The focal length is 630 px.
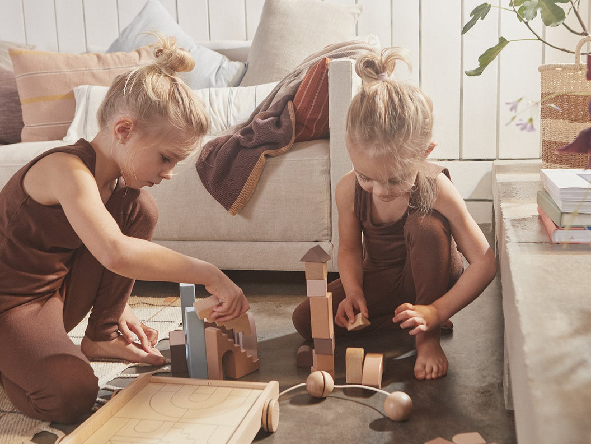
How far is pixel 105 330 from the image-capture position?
54.1 inches

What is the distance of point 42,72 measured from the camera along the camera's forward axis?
2.46m

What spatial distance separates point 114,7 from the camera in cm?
309

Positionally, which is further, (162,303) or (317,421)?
(162,303)

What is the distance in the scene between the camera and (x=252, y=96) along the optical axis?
7.37 ft

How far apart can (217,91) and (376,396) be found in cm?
147

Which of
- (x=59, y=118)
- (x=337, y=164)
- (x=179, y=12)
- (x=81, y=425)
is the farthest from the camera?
(x=179, y=12)

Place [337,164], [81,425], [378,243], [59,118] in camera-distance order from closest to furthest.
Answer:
1. [81,425]
2. [378,243]
3. [337,164]
4. [59,118]

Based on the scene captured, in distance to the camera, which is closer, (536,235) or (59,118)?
(536,235)

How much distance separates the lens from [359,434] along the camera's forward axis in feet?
3.27

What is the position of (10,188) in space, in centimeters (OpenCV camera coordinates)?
(-57, -7, 126)

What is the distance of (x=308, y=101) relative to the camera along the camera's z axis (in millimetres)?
1786

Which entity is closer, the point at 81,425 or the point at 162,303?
the point at 81,425

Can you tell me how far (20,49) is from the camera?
2.61m

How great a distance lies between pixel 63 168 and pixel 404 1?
2.05 metres

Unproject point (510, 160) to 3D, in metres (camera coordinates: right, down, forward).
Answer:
(0.96, -0.27, 2.79)

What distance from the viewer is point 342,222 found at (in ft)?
4.72

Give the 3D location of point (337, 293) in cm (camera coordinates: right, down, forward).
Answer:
(10, 17, 148)

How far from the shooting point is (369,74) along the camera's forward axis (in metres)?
1.31

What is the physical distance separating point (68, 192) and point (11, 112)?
5.41 ft

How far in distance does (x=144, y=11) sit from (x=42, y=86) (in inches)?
24.6

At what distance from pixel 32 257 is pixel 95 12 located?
87.2 inches

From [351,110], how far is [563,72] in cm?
72
